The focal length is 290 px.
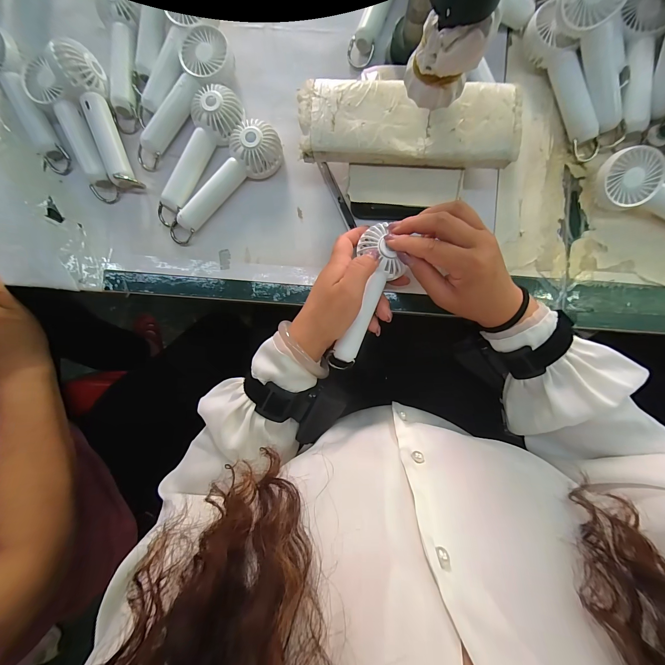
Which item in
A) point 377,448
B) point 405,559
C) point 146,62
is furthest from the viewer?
point 146,62

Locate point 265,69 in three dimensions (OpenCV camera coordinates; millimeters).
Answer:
(-81, -316, 353)

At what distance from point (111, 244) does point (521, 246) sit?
48.2 centimetres

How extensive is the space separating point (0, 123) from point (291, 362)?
0.472 m

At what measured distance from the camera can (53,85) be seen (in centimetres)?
33.5

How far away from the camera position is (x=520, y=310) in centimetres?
27.9

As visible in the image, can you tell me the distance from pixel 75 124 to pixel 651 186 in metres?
0.622

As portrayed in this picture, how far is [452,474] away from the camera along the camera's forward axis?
222 mm

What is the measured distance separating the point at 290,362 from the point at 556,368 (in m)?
0.253

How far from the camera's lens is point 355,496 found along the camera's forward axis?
207 millimetres

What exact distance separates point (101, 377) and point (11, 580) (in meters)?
0.576

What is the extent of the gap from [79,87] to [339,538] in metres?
0.495

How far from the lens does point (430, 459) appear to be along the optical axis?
0.236m

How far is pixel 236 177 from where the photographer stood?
335mm

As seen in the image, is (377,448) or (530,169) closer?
(377,448)

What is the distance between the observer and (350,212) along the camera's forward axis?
0.339m

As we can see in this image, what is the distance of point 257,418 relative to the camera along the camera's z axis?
28.3 centimetres

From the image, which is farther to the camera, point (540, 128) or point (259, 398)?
point (540, 128)

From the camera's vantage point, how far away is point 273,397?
278 mm

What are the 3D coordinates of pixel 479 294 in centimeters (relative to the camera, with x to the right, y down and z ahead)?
(13.3, -3.4, 26.4)

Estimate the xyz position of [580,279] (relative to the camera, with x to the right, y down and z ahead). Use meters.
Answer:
(0.279, -0.060, 0.329)

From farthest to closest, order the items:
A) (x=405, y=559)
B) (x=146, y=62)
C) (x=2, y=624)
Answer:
(x=146, y=62), (x=2, y=624), (x=405, y=559)
